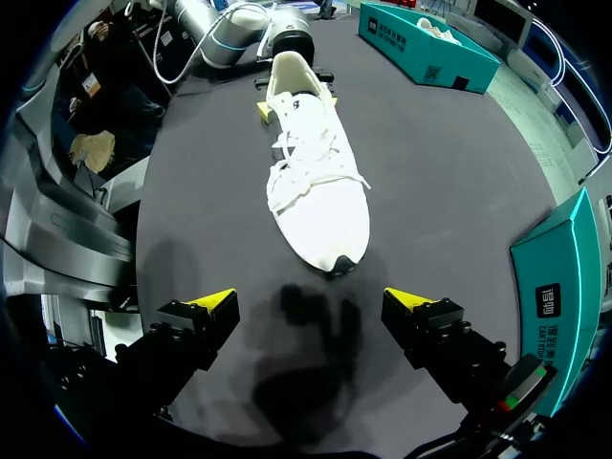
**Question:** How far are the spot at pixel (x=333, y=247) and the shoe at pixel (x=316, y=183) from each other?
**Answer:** 6.3 centimeters.

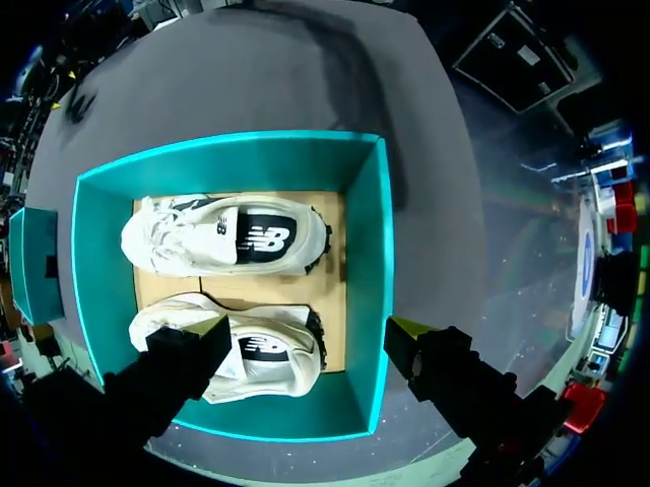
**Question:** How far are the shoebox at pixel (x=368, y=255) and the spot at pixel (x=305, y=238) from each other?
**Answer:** 7.2 centimeters.

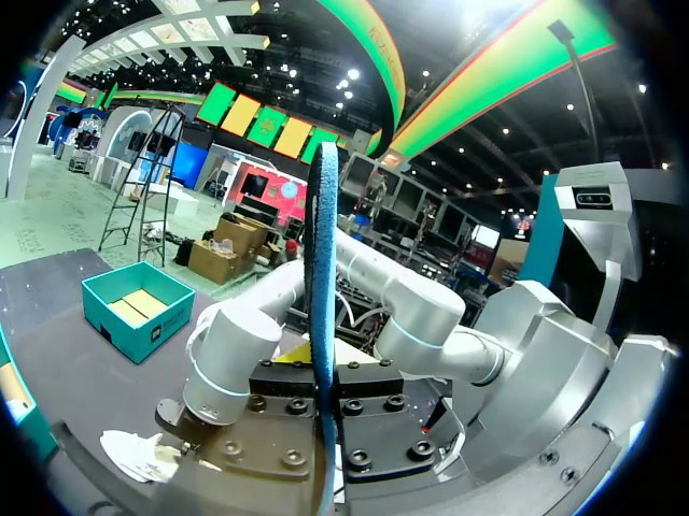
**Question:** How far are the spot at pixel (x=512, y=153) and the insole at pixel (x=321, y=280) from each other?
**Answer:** 678.3 centimeters.

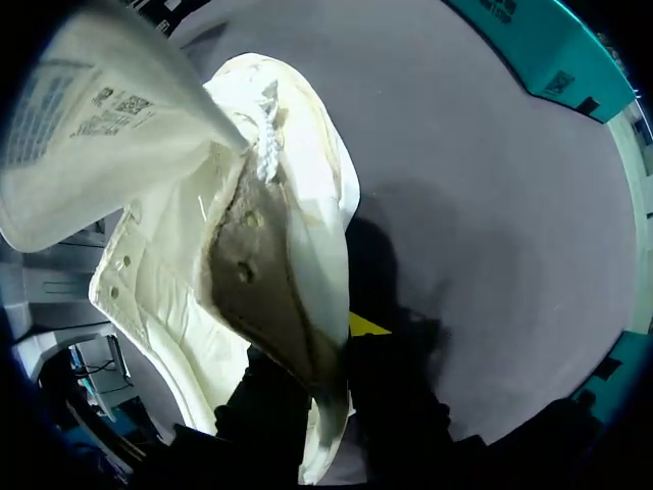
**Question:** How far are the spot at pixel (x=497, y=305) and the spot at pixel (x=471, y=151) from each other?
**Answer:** 12.1 centimeters.

